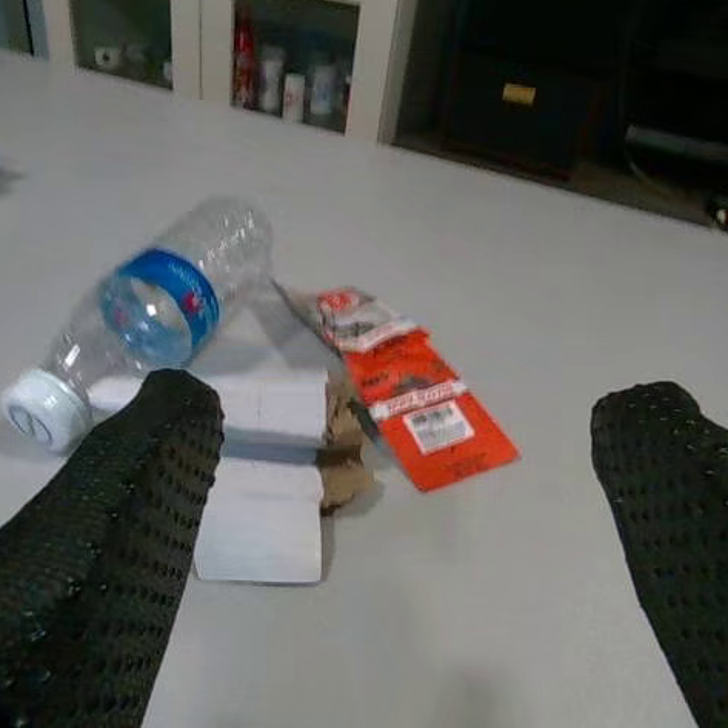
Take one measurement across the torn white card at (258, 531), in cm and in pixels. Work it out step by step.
True size ≈ 4.4 cm
Edge pixels: (258, 580), (260, 462)
Size in pixels = √((260 − 258)² + (580 − 462)²) = 118 px
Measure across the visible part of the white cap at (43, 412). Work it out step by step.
True size ≈ 2.3 cm
Edge pixels: (24, 432), (69, 387)
Size in pixels = √((69 − 24)² + (432 − 387)²) = 64 px
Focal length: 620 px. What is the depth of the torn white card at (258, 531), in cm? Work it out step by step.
Distance = focal length × true size / size in pixels = 620 × 4.4 / 118 = 23.1 cm
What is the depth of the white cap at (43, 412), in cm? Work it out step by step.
Distance = focal length × true size / size in pixels = 620 × 2.3 / 64 = 22.3 cm
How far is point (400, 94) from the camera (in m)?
1.094
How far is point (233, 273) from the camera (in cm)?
30.4
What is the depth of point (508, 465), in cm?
27.4
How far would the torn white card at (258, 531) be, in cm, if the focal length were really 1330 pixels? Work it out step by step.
Distance = focal length × true size / size in pixels = 1330 × 4.4 / 118 = 49.6 cm
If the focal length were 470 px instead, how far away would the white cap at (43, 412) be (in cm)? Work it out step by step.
Distance = focal length × true size / size in pixels = 470 × 2.3 / 64 = 16.9 cm
